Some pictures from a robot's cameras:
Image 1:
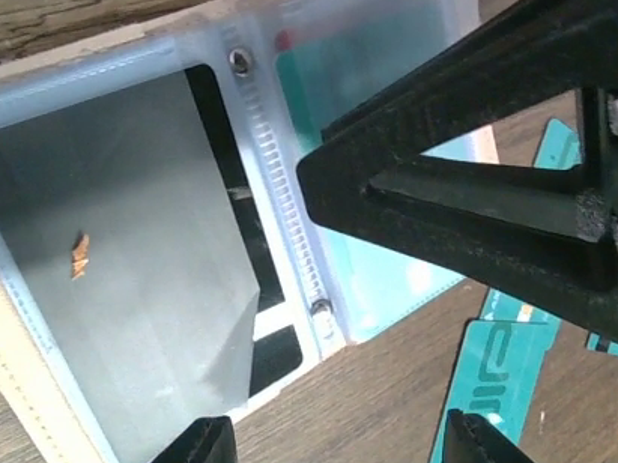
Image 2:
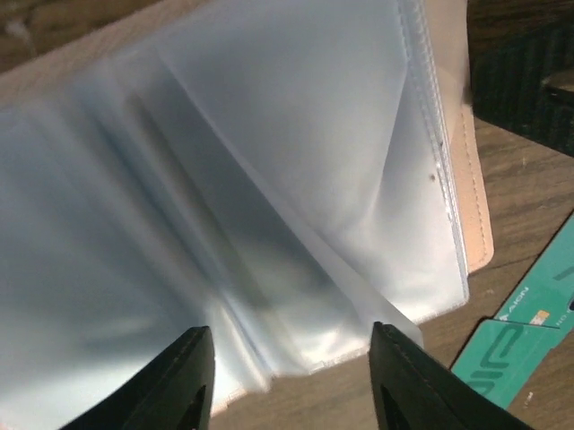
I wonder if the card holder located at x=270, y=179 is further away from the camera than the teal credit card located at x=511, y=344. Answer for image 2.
No.
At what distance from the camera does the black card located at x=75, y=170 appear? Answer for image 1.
126 millimeters.
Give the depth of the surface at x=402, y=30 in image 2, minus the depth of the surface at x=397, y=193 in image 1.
-45 millimeters.
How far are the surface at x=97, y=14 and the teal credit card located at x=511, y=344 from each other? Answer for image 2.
185 millimeters.
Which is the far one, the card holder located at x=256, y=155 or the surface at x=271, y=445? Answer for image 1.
The surface at x=271, y=445.
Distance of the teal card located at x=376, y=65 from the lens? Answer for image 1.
156 millimeters.
